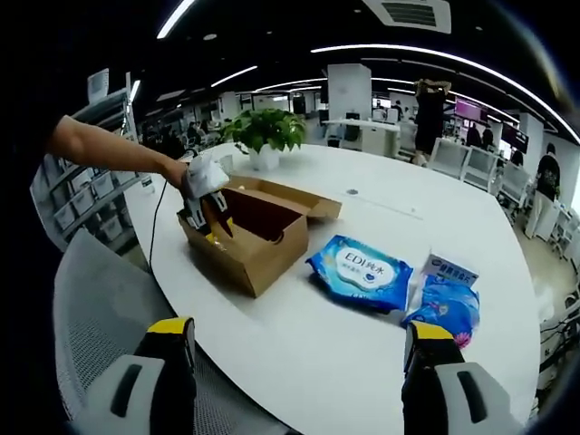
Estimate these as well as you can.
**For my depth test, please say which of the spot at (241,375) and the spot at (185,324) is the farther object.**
The spot at (241,375).

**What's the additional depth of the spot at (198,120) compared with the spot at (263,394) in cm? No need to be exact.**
469 centimetres.

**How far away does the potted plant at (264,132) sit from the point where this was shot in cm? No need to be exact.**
71 centimetres.

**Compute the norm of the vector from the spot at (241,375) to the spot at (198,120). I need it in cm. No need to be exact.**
685 centimetres.

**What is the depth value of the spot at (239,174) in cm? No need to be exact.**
84 centimetres.

